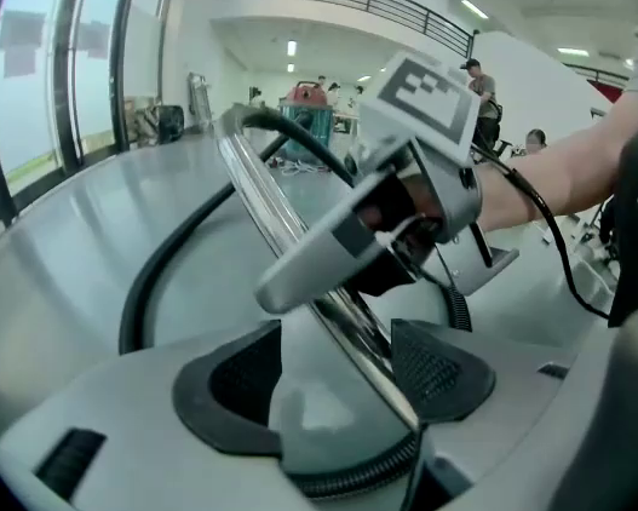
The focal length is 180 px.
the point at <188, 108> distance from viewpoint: 231.7 cm
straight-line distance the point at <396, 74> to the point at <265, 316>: 34.8 cm
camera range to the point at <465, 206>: 8.8 cm
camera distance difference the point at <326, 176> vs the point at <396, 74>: 80.1 cm
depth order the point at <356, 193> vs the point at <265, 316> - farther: the point at <265, 316>
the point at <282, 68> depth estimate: 467.7 cm
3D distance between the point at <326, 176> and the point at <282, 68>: 755.4 cm
